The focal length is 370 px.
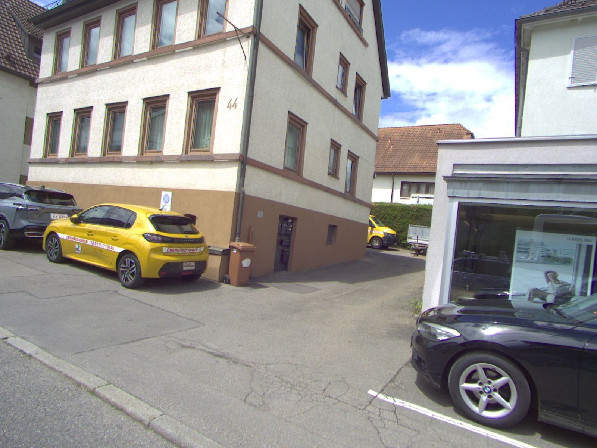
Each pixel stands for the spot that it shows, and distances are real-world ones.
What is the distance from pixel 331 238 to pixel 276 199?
4078 millimetres

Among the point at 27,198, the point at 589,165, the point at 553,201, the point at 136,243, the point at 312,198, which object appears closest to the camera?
the point at 553,201

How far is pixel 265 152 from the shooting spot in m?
9.42

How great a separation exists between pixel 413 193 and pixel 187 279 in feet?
78.3

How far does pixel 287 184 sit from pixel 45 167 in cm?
923

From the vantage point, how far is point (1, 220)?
29.7 ft

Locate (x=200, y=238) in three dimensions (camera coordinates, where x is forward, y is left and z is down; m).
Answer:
(7.44, 1.99, 0.27)

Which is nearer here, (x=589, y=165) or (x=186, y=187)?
(x=589, y=165)

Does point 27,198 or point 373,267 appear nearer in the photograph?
point 27,198

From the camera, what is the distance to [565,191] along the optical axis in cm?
481

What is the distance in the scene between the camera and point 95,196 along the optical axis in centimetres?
1128

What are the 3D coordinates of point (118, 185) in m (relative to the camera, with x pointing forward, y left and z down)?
(10.77, 5.30, -1.09)

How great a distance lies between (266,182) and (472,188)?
535 centimetres

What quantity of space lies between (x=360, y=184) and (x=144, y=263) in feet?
34.0

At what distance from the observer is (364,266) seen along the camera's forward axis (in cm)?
1397

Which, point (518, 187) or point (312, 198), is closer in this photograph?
point (518, 187)

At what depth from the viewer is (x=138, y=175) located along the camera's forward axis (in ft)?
34.0

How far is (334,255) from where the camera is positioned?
529 inches

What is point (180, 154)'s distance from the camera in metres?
9.57

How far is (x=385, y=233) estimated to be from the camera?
21357mm

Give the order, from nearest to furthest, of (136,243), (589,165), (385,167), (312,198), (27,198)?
(589,165)
(136,243)
(27,198)
(312,198)
(385,167)

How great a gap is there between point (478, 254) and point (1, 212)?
1279 cm

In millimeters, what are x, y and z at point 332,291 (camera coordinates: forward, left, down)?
(8805, -805, 1569)
